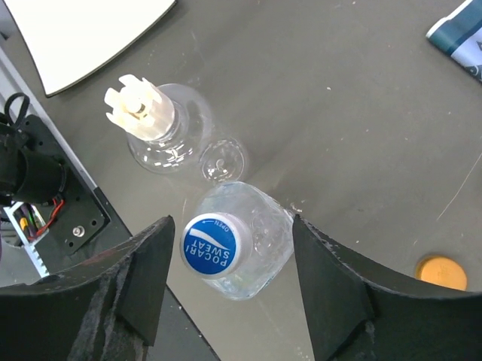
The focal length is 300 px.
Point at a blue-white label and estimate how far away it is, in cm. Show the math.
Pixel: (209, 242)
Endpoints: (191, 227), (229, 265)
Apparent size = √((229 − 191)² + (265 − 227)²) = 54 px
Physical size ≈ 2.4 cm
Distance = focal length × physical size ÷ apparent size = 300 × 2.4 ÷ 54 = 13.3 cm
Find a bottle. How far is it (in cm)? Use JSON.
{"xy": [166, 119], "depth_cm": 17.7}
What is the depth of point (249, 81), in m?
0.35
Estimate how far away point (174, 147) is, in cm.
19.2
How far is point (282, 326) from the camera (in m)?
0.30
